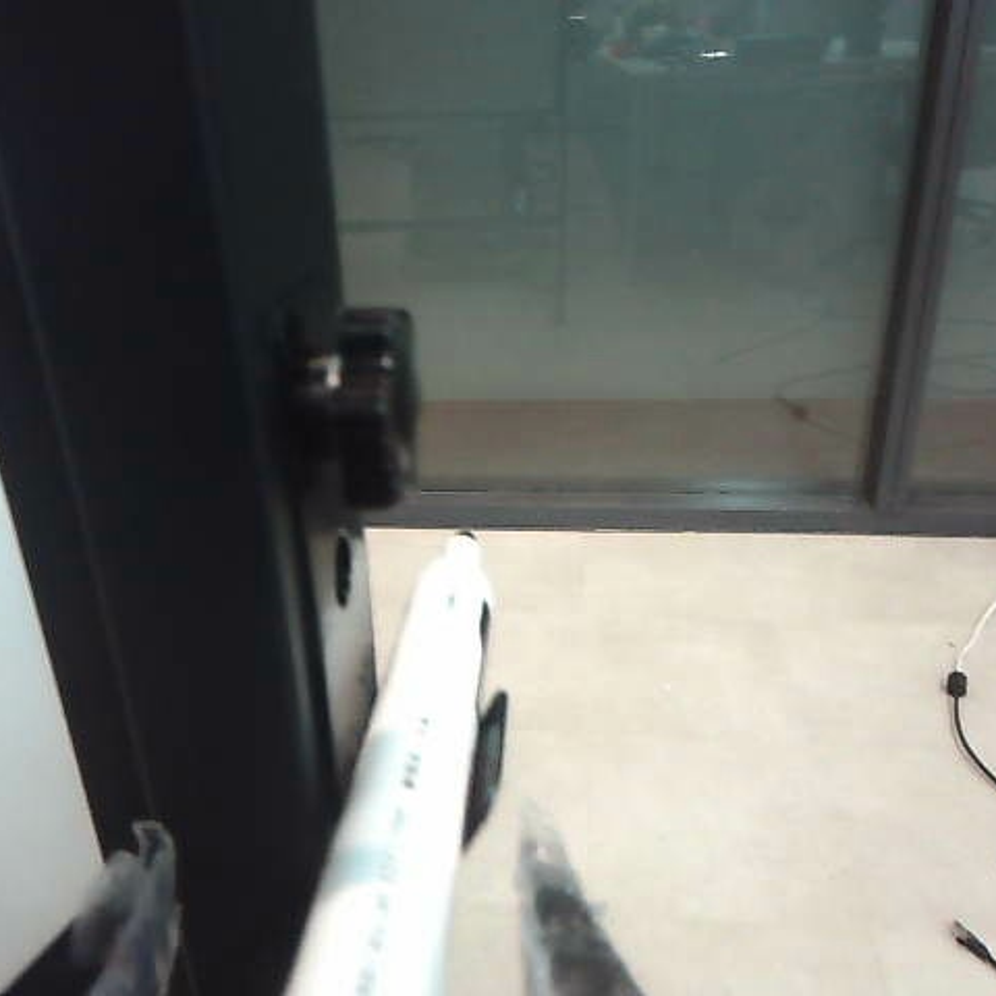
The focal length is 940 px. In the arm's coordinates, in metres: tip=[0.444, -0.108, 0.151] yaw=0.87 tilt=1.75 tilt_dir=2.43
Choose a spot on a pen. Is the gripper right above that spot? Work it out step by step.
Pen: pixel (418, 716)
Spot straight below the gripper: (347, 897)
Offset right in the image ≈ 0.007 m
Offset up in the image ≈ 0.028 m
Image right, in the arm's axes = (cos(yaw), sin(yaw)) = (cos(0.87), sin(0.87)) = (0.645, 0.764)
Image up, in the arm's axes = (-sin(yaw), cos(yaw)) = (-0.764, 0.645)
Move = offset right · image right + offset up · image up = 0.007 · (0.645, 0.764) + 0.028 · (-0.764, 0.645) = (-0.017, 0.023) m
Goal = tip + move = (0.444, -0.108) + (-0.017, 0.023) = (0.427, -0.085) m
Length of the move = √((-0.017)² + 0.023²) = 0.029 m
Lined up (within 0.02 m)? 0.029 ≥ 0.02, so no
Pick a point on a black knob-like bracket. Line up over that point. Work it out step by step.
Black knob-like bracket: pixel (360, 395)
Spot straight below the gripper: (347, 897)
Offset right in the image ≈ 0.002 m
Offset up in the image ≈ 0.016 m
Image right, in the arm's axes = (cos(yaw), sin(yaw)) = (cos(0.87), sin(0.87)) = (0.645, 0.764)
Image up, in the arm's axes = (-sin(yaw), cos(yaw)) = (-0.764, 0.645)
Move = offset right · image right + offset up · image up = 0.002 · (0.645, 0.764) + 0.016 · (-0.764, 0.645) = (-0.011, 0.012) m
Goal = tip + move = (0.444, -0.108) + (-0.011, 0.012) = (0.433, -0.096) m
Length of the move = √((-0.011)² + 0.012²) = 0.016 m
Lined up before the move (within 0.02 m)? 0.016 < 0.02, so yes
